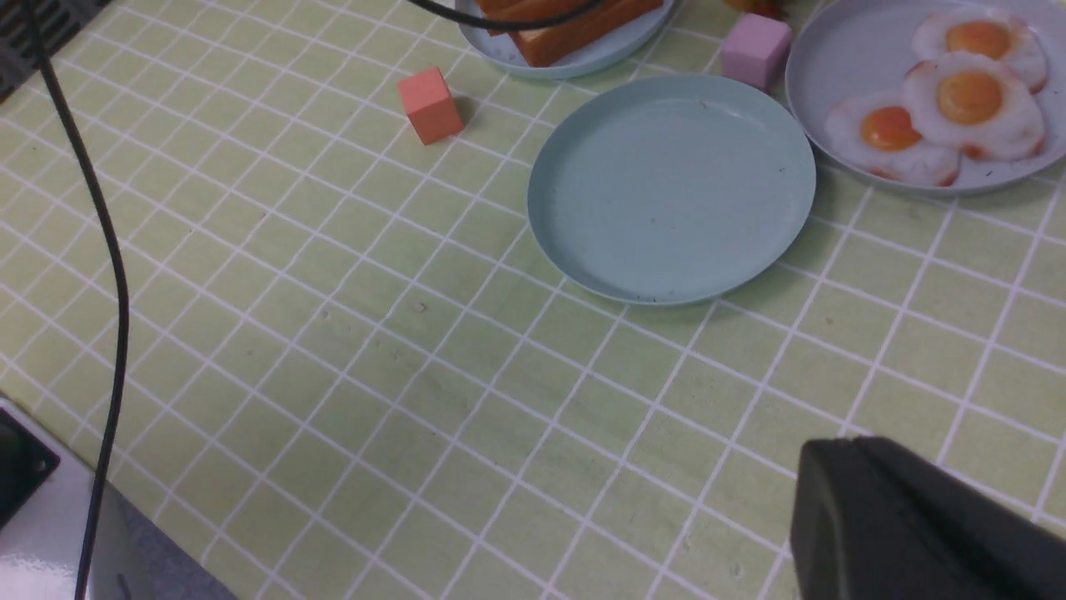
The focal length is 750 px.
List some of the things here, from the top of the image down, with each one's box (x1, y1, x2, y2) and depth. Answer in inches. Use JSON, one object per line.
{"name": "light blue plate", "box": [456, 0, 675, 80], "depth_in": 23.1}
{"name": "gray plate", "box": [785, 0, 1066, 198], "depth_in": 21.0}
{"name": "fried egg", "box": [912, 7, 1049, 94], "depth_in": 19.7}
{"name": "pink block", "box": [723, 13, 792, 92], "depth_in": 20.1}
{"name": "fried egg", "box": [900, 52, 1045, 161], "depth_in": 18.5}
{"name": "red block", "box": [398, 68, 464, 145], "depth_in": 21.8}
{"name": "light blue plate", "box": [527, 75, 816, 305], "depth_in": 20.1}
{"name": "fried egg", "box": [826, 90, 960, 187], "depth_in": 19.3}

